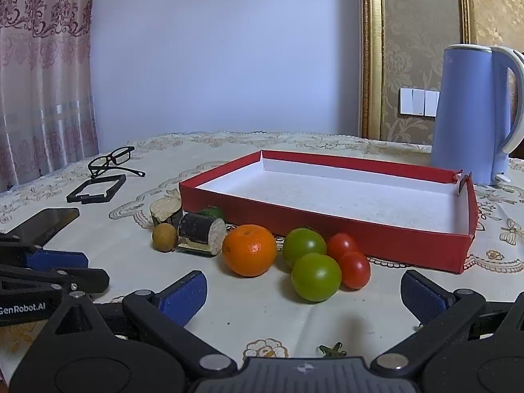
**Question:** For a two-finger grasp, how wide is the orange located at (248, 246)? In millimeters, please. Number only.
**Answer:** 43

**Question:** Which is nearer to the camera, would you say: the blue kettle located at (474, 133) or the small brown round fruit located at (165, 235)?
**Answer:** small brown round fruit

